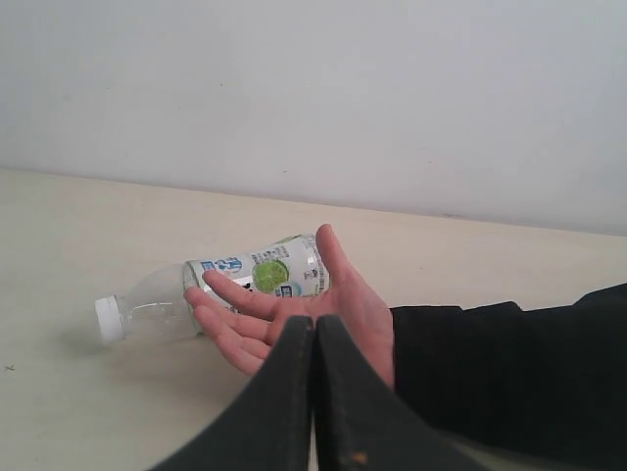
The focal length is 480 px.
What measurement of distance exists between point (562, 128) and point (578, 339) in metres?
0.418

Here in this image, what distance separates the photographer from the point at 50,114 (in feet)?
2.379

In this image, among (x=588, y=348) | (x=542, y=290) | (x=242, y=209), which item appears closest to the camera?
(x=588, y=348)

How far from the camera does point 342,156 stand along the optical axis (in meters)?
0.700

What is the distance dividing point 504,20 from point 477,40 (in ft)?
0.117

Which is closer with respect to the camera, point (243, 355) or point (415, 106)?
point (243, 355)

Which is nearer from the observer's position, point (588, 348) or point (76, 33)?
point (588, 348)

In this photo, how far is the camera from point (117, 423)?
375 mm

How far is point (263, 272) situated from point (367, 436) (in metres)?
0.397

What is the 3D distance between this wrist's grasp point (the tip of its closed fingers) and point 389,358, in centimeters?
22.0

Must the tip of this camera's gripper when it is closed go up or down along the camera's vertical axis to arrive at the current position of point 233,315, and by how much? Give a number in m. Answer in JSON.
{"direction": "down", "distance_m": 0.035}

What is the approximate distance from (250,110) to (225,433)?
0.644 metres

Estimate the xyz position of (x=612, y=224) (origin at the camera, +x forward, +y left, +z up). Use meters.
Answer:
(0.709, -0.437, -0.011)

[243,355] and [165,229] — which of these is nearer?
[243,355]

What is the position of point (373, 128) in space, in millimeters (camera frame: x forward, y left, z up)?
(673, -86, 123)

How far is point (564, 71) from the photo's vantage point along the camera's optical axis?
0.604 meters

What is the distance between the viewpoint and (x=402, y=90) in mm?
642

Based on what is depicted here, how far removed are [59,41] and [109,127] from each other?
12.8cm

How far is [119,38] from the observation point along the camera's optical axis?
2.149 ft

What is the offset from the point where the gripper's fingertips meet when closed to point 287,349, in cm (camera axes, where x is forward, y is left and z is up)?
(-2.3, 0.6, 0.7)

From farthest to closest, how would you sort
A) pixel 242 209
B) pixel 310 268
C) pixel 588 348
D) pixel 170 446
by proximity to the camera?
pixel 242 209 → pixel 310 268 → pixel 170 446 → pixel 588 348

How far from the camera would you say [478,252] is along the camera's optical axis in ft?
2.054

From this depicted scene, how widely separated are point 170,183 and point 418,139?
38.3 centimetres

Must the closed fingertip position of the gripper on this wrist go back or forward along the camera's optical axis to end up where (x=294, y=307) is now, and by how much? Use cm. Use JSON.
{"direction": "forward", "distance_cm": 22.6}

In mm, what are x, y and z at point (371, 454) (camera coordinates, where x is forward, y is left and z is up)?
(64, -8, -31)

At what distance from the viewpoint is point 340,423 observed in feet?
0.239

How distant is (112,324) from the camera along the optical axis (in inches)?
16.14
